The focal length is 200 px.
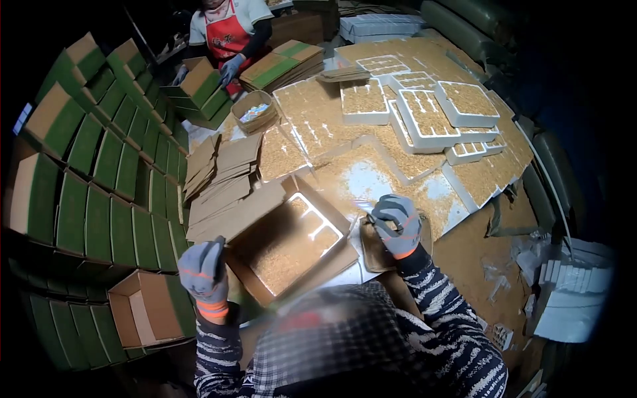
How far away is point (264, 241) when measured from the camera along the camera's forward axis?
1.753 feet

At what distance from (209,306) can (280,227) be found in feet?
0.95

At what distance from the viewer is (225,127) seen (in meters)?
0.98

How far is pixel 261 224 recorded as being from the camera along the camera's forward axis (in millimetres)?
551

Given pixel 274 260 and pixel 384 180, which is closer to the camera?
pixel 274 260

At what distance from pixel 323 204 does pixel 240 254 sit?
10.69 inches

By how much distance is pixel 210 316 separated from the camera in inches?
11.39

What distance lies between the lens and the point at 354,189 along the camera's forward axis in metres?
0.78

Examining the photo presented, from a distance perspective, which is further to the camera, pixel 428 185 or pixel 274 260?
pixel 428 185

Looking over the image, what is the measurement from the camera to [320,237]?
521 millimetres

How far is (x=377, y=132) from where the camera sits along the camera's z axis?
76.3cm

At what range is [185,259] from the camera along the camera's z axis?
27.8cm

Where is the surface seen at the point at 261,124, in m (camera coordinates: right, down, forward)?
(-0.229, -0.308, 0.860)

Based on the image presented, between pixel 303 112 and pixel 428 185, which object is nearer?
pixel 428 185

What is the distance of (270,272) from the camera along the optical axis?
497 millimetres

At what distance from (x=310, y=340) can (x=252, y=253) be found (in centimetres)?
32.0

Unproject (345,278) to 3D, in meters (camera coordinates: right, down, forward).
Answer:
(0.108, 0.279, 0.624)

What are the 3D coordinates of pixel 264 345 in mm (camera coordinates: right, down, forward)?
(-80, 254, 263)

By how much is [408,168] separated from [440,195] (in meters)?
0.20

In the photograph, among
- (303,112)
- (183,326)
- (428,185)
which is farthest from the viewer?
(303,112)

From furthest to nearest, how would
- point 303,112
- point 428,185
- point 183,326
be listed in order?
point 303,112
point 428,185
point 183,326

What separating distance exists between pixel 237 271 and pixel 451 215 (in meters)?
0.79

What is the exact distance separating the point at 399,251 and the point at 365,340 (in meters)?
0.18
